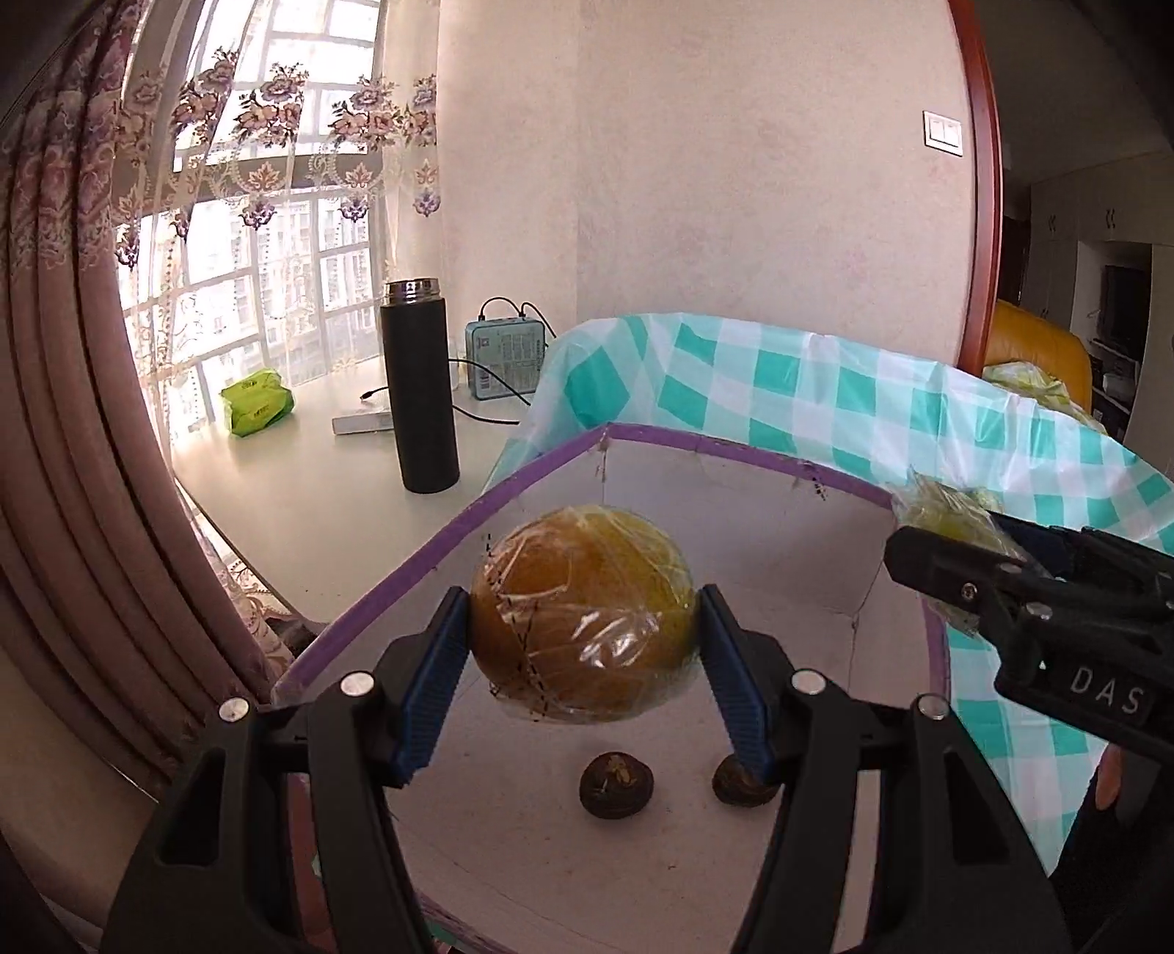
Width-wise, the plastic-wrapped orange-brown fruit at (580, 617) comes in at 5 centimetres.
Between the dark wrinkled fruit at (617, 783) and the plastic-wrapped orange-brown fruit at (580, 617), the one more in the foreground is the plastic-wrapped orange-brown fruit.
